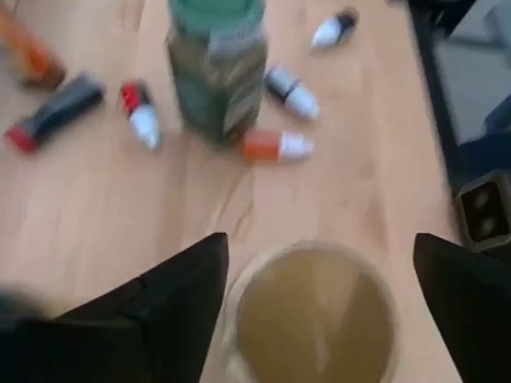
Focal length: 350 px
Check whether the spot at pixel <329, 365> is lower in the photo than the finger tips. Yes.
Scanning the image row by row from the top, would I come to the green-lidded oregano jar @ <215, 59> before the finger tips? Yes.
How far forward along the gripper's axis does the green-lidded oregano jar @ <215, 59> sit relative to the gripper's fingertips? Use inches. 3.4 inches ahead.
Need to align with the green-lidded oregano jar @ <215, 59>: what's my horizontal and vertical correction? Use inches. You'd go 1.9 inches left and 2.2 inches up.
